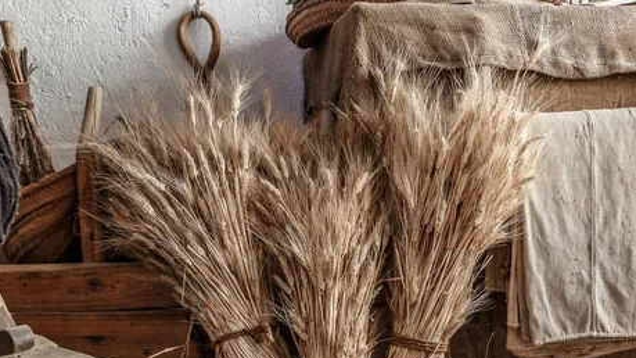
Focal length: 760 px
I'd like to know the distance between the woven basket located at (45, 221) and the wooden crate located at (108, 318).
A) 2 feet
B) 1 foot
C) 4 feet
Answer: B
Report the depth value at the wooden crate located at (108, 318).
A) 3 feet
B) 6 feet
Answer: B
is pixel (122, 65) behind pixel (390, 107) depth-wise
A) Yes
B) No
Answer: A
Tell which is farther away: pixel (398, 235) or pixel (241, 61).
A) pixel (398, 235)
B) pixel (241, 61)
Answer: B
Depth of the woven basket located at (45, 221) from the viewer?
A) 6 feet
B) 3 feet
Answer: A
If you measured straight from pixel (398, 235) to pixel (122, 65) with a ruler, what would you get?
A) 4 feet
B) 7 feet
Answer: A
